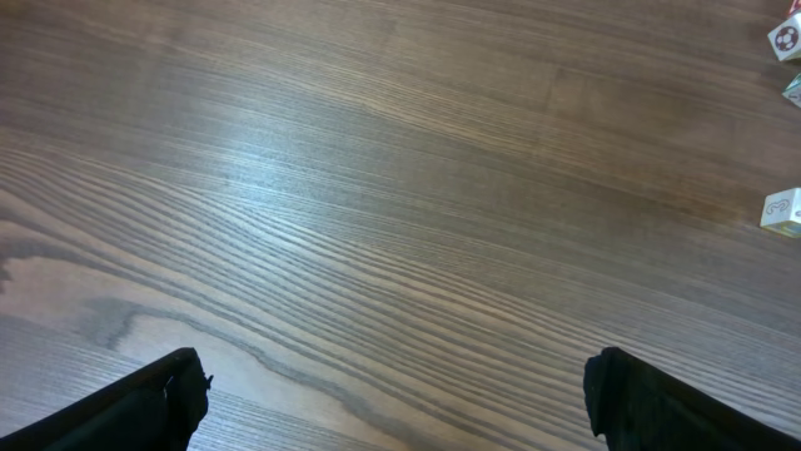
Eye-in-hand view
end effector lateral offset to the cube located at (782, 202) (cm; use signs: + is right): +32.8
the cube located at (782, 202) depth value (cm): 34.5
